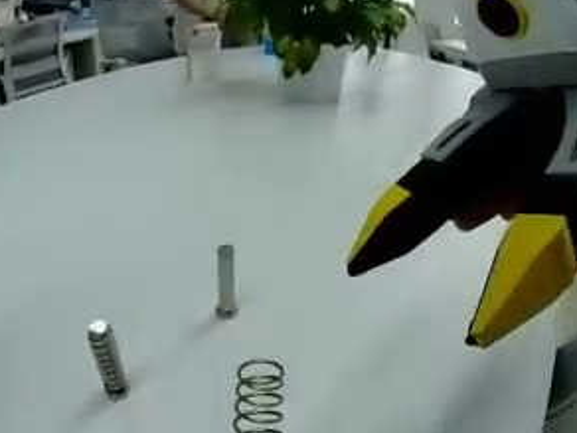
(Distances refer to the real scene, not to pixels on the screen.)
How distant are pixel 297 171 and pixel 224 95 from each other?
40.8 cm

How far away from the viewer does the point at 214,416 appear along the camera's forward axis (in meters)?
0.228

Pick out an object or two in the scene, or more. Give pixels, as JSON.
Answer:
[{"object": "spring", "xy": [259, 414]}]

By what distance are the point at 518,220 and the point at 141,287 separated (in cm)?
28.4

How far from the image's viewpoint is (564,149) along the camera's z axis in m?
0.138

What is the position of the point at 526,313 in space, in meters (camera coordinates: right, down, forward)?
(0.078, 0.029, 0.118)

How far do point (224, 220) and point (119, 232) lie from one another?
10.7 centimetres

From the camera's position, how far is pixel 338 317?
312mm

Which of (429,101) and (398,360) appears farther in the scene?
(429,101)

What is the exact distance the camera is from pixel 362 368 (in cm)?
26.9

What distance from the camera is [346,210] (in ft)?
1.501

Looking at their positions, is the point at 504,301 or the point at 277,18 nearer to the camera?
the point at 504,301

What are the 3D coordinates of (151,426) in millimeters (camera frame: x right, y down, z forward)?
(-81, 123, 216)

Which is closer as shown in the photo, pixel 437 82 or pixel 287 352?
pixel 287 352

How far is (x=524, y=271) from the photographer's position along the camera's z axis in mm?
115

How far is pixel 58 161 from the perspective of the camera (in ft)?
1.801

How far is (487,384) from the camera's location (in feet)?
0.846

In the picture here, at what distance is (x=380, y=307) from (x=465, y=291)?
3.50 inches
